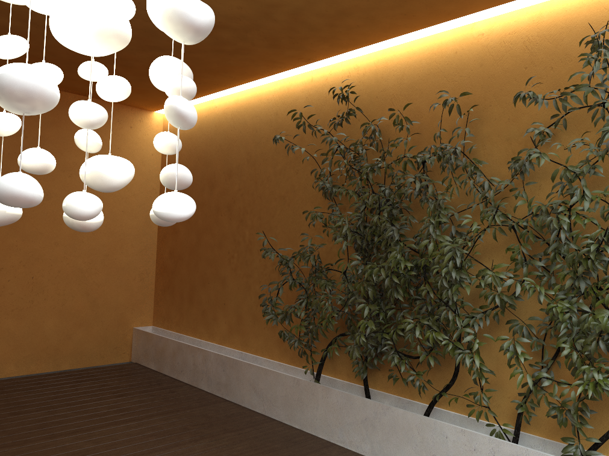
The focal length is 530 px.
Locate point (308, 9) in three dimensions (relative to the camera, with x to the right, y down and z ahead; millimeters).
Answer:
(28, -1428, 3490)

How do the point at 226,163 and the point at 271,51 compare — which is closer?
the point at 271,51

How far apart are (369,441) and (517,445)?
107 centimetres

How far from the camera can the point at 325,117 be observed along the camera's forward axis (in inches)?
179

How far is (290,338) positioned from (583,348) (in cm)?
207

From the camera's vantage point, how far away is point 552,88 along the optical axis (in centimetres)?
317

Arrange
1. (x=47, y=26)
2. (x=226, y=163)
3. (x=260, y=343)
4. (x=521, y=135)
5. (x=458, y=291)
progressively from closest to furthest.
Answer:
(x=458, y=291) < (x=521, y=135) < (x=47, y=26) < (x=260, y=343) < (x=226, y=163)

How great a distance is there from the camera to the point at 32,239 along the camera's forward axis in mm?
5541

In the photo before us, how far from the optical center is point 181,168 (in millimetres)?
1237

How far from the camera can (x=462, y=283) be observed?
9.96 ft

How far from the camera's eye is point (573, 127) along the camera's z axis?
3073mm

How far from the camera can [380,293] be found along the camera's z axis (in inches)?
152

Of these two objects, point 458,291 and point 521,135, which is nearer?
point 458,291

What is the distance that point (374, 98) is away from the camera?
4.16 meters

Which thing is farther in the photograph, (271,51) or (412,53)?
(271,51)

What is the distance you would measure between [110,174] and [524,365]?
2.82 metres

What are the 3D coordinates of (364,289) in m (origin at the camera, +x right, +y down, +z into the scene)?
(0.39, 0.40, 3.46)

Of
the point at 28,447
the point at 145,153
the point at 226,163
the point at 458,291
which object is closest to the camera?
the point at 458,291

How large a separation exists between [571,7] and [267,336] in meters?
3.49

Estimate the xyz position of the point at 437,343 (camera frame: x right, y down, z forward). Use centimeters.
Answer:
(87, 76, 351)

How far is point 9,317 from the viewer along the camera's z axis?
5403 mm

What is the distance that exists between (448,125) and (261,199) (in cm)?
205

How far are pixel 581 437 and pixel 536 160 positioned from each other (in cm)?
155
